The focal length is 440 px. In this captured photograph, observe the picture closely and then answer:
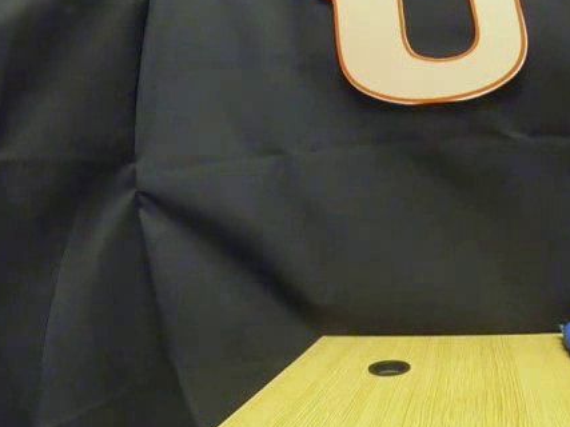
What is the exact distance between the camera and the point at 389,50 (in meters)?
0.602

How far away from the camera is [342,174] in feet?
2.079

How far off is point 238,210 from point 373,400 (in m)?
0.389

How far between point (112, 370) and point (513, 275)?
611 mm

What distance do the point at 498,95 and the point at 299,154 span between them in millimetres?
309

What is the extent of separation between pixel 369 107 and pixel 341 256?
0.858 ft

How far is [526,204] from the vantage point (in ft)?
1.733

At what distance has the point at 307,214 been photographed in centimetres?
65.5

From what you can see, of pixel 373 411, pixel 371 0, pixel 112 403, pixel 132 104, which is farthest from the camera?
pixel 132 104

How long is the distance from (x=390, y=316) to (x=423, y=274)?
9.4 cm

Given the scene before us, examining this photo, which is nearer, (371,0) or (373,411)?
(373,411)

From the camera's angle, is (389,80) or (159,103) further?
(159,103)

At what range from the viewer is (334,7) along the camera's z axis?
0.635 m

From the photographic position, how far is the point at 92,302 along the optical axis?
560 millimetres

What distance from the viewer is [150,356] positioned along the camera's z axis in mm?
637

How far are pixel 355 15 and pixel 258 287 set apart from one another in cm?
52.6

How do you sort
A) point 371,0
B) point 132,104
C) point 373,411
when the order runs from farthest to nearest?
point 132,104
point 371,0
point 373,411

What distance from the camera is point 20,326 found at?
1.469 ft

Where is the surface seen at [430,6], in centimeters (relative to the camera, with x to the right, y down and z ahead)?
(19.7, -37.9, 56.7)

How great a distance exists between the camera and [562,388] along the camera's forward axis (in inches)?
13.87

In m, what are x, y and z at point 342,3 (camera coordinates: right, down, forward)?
(0.071, -0.402, 0.629)

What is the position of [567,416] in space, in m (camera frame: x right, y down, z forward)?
(0.262, 0.208, 0.290)

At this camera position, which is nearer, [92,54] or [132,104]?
[92,54]
